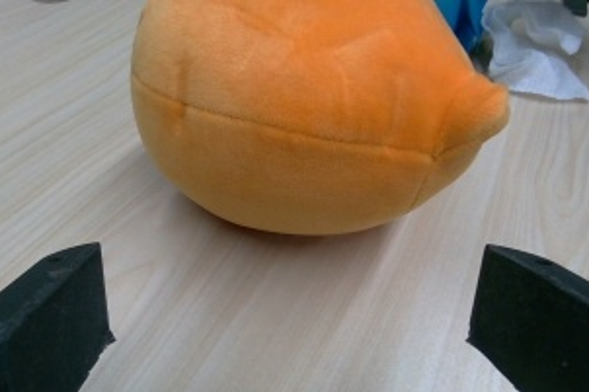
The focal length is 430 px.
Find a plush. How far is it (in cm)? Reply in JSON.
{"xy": [307, 108], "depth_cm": 13.6}
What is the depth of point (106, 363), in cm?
16.9
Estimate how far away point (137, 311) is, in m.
0.185
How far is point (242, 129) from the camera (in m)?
0.143
